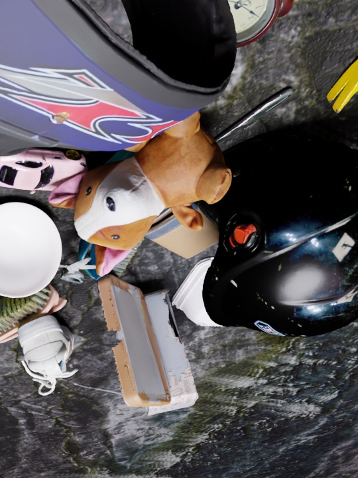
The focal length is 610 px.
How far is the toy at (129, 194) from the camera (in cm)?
68.6
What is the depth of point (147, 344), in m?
0.849
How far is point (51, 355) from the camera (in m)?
0.923
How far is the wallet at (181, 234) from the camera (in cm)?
85.3
